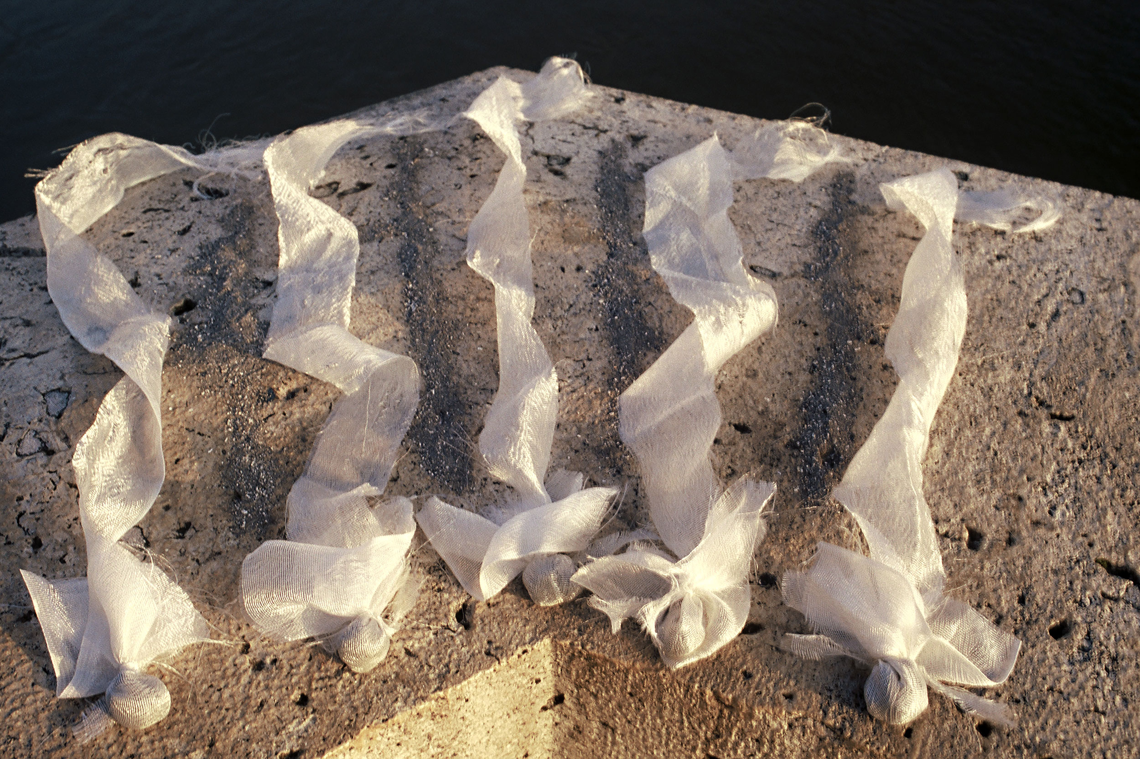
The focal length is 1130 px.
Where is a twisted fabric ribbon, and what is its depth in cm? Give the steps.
Pixel: (113, 444)
Edges: (113, 133), (117, 721)
Span in the image = √((117 - 113)² + (721 - 133)²) = 588 px
True span ≈ 36.0 cm
Distance = focal length × true span / span in the image = 1130 × 36.0 / 588 = 69.2 cm
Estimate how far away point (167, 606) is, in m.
0.645
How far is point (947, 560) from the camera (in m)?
0.706
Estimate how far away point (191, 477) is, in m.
0.714
